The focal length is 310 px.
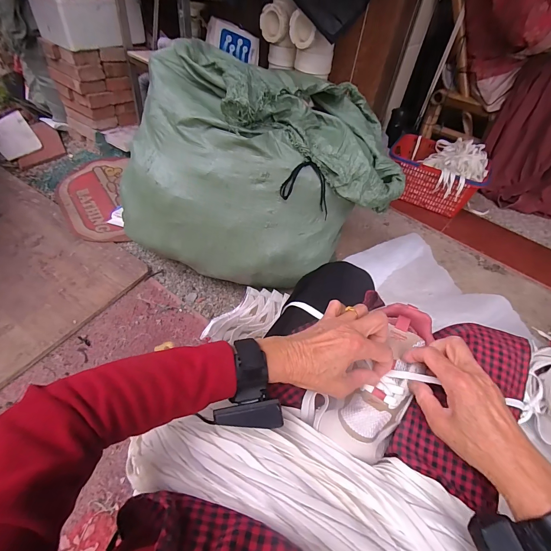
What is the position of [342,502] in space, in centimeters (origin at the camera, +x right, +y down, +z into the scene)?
(6.2, 21.2, 28.9)

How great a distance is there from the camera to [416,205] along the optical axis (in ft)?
3.80

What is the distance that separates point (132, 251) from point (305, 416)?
892mm

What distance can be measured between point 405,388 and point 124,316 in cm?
79.7

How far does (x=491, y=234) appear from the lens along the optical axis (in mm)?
1084

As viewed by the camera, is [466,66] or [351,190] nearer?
[351,190]

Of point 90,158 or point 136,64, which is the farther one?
point 90,158

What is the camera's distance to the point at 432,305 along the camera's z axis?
0.89 m

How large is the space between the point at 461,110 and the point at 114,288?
1416 mm

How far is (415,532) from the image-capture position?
0.29m

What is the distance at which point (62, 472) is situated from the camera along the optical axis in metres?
0.22

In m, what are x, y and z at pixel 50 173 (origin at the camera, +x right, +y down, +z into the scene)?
(-0.958, -0.435, 1.316)

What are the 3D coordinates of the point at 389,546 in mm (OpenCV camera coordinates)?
(99, 237, 270)

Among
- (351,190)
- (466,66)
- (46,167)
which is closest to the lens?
(351,190)

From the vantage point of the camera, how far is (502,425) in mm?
289

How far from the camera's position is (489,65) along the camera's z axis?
1.09 m

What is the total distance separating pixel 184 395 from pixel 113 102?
148.9 cm

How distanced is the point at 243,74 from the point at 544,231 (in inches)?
46.13

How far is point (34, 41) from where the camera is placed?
4.007 feet

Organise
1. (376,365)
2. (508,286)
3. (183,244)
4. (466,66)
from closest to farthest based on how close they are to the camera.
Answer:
(376,365), (183,244), (508,286), (466,66)

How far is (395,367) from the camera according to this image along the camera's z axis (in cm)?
39.2

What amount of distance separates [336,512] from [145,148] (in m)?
0.89

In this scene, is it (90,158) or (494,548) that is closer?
(494,548)
